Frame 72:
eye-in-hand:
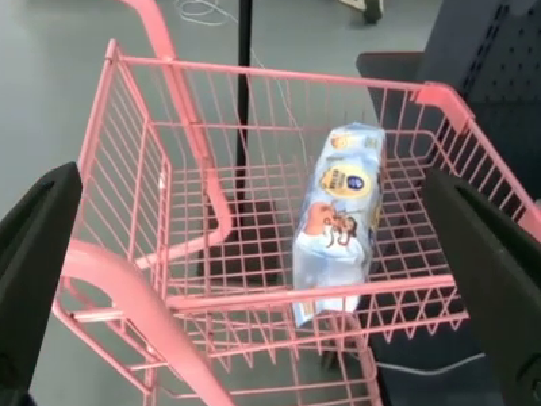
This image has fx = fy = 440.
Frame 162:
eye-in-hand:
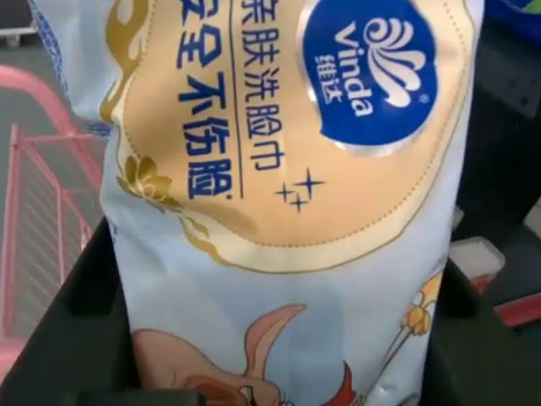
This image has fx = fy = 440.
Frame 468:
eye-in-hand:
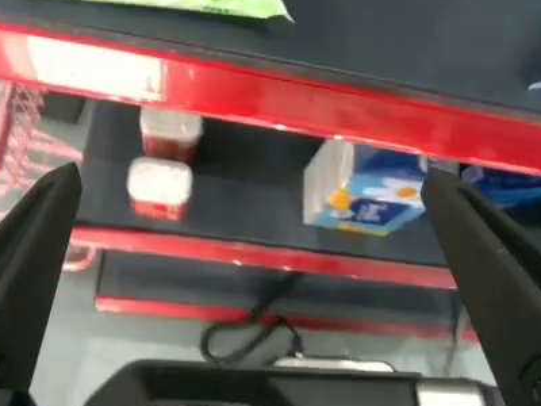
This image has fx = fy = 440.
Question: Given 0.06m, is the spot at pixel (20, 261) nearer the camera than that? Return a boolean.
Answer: false

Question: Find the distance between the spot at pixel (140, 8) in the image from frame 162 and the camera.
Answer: Maybe 0.07m.

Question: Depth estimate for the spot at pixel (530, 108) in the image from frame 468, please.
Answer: It's 0.34m away.

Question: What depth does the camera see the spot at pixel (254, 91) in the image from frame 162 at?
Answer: The camera is 0.07m from the spot at pixel (254, 91) in the image from frame 162.

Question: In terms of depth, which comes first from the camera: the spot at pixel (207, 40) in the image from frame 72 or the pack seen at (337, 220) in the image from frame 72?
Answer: the pack seen at (337, 220) in the image from frame 72

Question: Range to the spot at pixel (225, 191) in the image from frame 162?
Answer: Approximately 0.07m.

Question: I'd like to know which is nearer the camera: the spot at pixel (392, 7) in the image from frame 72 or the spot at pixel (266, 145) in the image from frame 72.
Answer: the spot at pixel (266, 145) in the image from frame 72

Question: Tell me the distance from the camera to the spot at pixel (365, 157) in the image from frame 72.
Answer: Around 0.54m.

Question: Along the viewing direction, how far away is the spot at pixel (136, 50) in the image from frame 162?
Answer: Close to 0.07m.

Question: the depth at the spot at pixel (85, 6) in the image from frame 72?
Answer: The depth is 2.05m.

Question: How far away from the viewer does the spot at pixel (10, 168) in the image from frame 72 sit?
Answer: Maybe 1.37m.

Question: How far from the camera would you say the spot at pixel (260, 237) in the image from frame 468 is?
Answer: Depth: 0.70m.

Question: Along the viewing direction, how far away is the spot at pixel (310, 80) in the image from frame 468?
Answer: Estimated at 0.30m.

